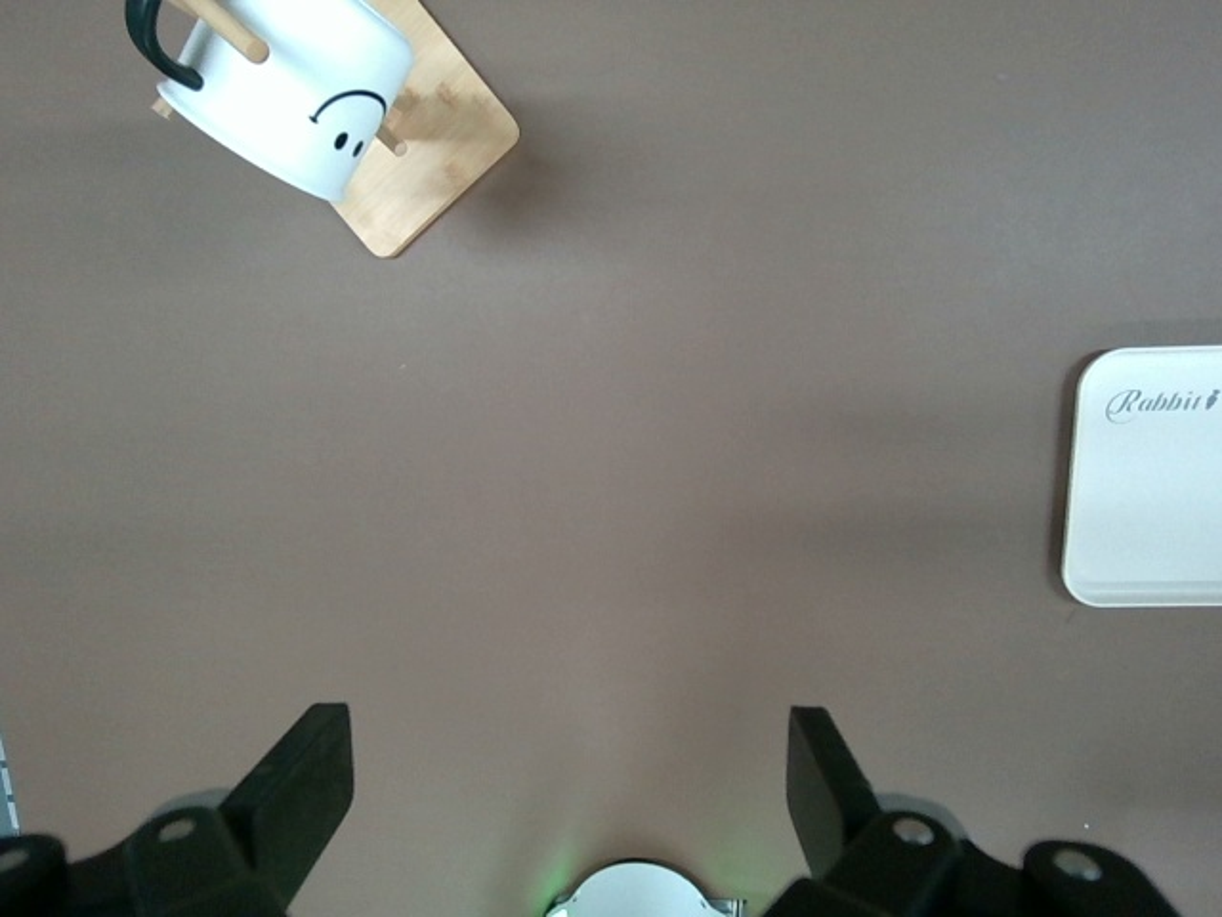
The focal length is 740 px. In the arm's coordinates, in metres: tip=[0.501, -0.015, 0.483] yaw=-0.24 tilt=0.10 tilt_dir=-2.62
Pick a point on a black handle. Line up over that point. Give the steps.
Black handle: at (146, 39)
Going straight down, the gripper lands at: (647, 448)
Offset right in the picture ≈ -0.197 m
Offset up in the picture ≈ 0.220 m
Picture right, in the arm's axes = (cos(yaw), sin(yaw)) = (cos(-0.24), sin(-0.24)) = (0.971, -0.238)
Picture up, in the arm's axes = (-sin(yaw), cos(yaw)) = (0.238, 0.971)
Move = offset right × picture right + offset up × picture up = -0.197 × (0.971, -0.238) + 0.220 × (0.238, 0.971) = (-0.139, 0.261) m
New position = tip + move = (0.501, -0.015) + (-0.139, 0.261) = (0.362, 0.246) m
Distance to move = √((-0.139)² + 0.261²) = 0.296 m
Already lined up (within 0.02 m)? 0.296 ≥ 0.02, so no
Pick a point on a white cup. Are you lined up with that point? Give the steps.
White cup: at (298, 113)
Going straight down, the gripper lands at: (647, 448)
Offset right in the picture ≈ -0.148 m
Offset up in the picture ≈ 0.198 m
Picture right, in the arm's axes = (cos(yaw), sin(yaw)) = (cos(-0.24), sin(-0.24)) = (0.971, -0.238)
Picture up, in the arm's axes = (-sin(yaw), cos(yaw)) = (0.238, 0.971)
Move = offset right × picture right + offset up × picture up = -0.148 × (0.971, -0.238) + 0.198 × (0.238, 0.971) = (-0.097, 0.227) m
New position = tip + move = (0.501, -0.015) + (-0.097, 0.227) = (0.404, 0.212) m
Distance to move = √((-0.097)² + 0.227²) = 0.247 m
Lined up (within 0.02 m)? 0.247 ≥ 0.02, so no
